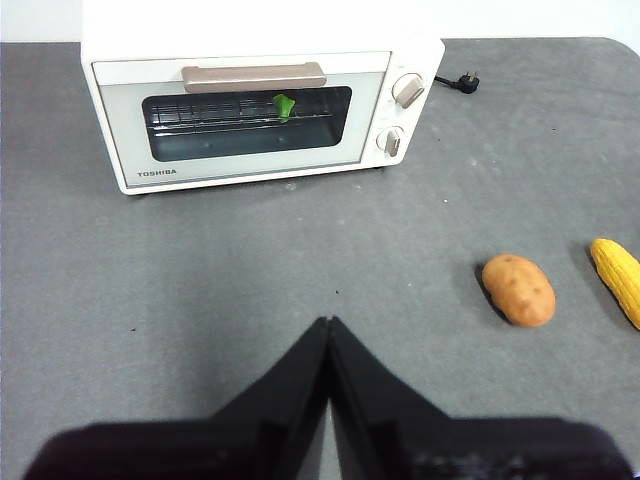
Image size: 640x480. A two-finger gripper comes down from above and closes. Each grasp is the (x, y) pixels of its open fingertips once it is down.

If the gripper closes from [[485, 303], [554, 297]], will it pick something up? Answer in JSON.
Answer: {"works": true}

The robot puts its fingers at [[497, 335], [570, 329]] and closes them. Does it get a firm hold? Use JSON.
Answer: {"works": false, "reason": "slips"}

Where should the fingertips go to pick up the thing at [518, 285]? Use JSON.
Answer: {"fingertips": [[485, 303], [557, 305]]}

